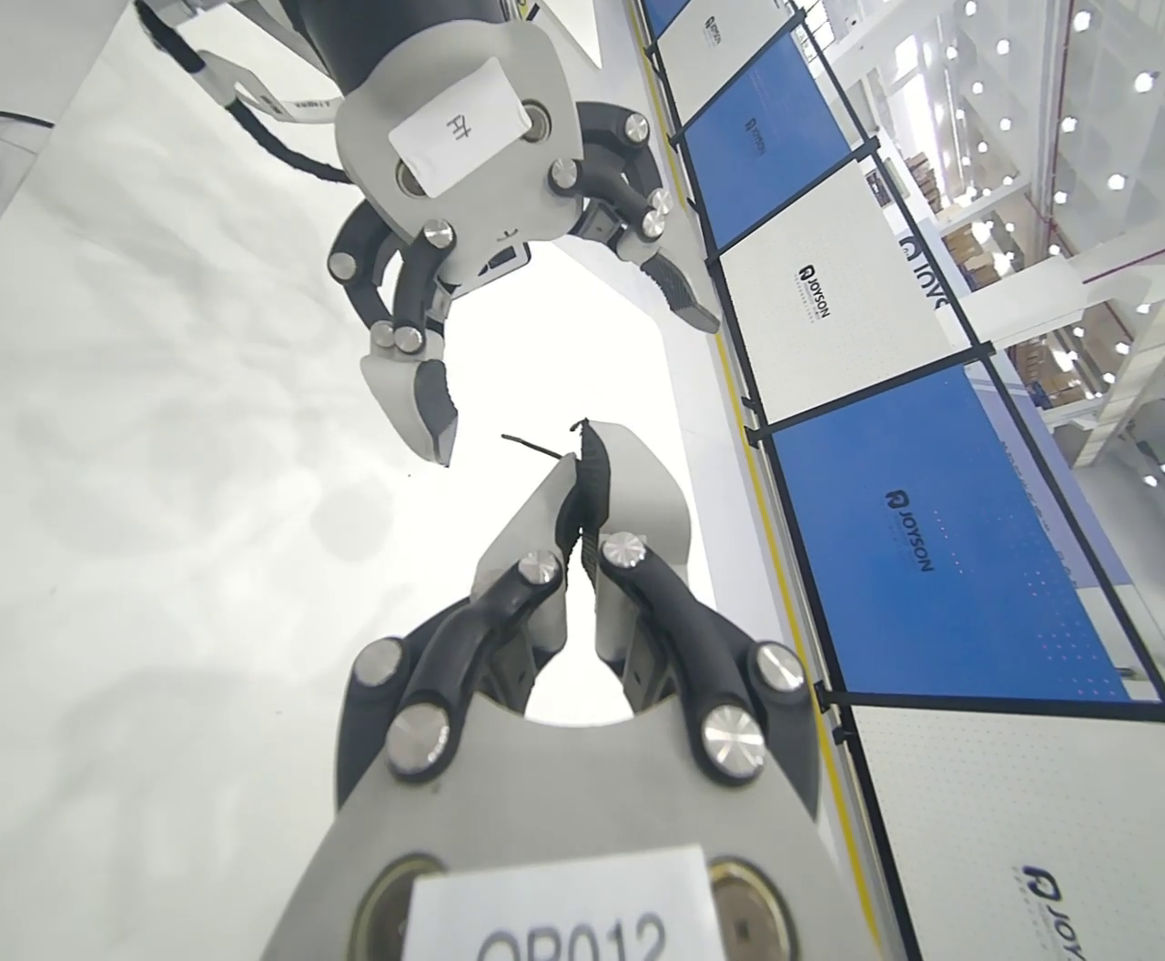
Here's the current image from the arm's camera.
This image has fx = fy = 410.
Question: I need the 3D location of the white sticker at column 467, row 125 in the camera's coordinate frame (x forward, y left, z up). What is it in millimeters?
Answer: [119, 36, 98]

Question: Estimate the camera-relative 3D coordinates of the black strip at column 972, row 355. Units: millimeters. Axes: x forward, y left, z up.
Answer: [1868, -1746, 470]

